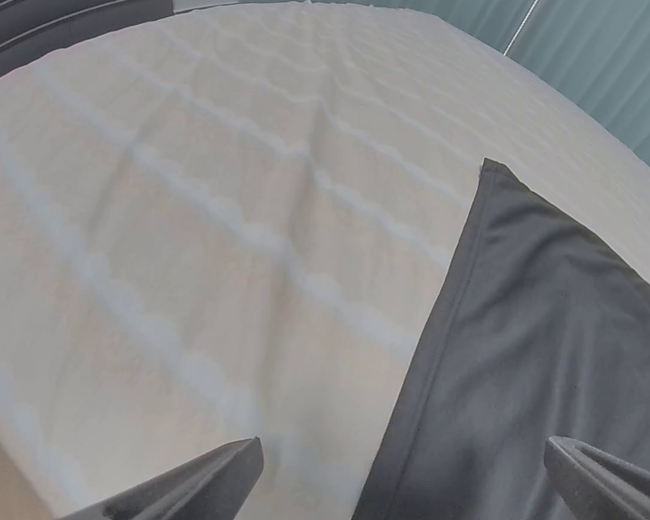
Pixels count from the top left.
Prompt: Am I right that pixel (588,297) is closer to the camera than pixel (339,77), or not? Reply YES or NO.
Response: YES

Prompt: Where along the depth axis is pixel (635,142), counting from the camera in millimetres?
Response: 947 mm

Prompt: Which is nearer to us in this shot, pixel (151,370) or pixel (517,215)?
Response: Pixel (151,370)

